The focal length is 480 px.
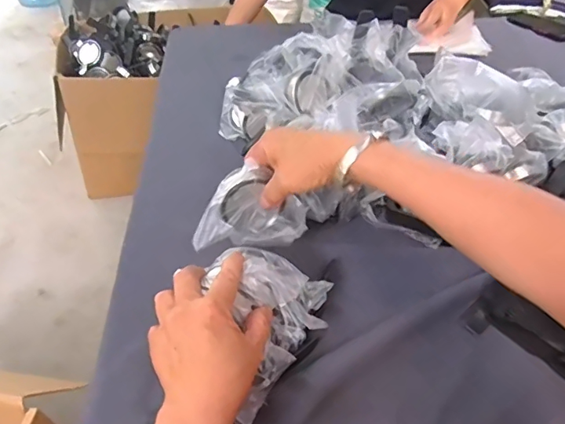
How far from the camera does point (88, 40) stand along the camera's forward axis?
4.083 feet

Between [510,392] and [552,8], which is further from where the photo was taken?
[552,8]

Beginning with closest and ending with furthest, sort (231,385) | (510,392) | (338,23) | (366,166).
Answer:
1. (231,385)
2. (366,166)
3. (510,392)
4. (338,23)

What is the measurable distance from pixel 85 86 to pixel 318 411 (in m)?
1.049

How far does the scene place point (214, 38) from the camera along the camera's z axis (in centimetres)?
101.4

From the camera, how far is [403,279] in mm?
535

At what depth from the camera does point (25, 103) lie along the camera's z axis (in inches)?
75.60

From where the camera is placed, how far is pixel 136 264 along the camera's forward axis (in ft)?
1.795

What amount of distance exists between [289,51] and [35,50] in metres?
1.963

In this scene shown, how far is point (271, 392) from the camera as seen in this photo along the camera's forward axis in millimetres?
411

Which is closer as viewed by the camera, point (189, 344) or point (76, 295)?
point (189, 344)

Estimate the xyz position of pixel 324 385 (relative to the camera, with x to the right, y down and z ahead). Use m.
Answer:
(0.035, 0.147, 0.412)

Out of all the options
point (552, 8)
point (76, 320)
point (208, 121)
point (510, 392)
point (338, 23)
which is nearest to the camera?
point (510, 392)

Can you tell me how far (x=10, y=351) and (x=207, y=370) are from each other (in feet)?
2.758

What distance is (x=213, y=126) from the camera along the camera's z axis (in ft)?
2.531

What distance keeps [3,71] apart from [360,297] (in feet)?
6.897

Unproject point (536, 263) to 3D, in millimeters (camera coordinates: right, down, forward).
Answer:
(167, 34, 329)

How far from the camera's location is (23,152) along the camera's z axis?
1.546 metres

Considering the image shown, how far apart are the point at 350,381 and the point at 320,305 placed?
7.8cm

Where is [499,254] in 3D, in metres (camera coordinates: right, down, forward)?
(0.151, 0.029, 0.348)

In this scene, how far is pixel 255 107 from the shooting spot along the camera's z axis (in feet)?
2.212

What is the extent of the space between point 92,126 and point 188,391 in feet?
3.420

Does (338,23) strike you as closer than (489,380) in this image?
No
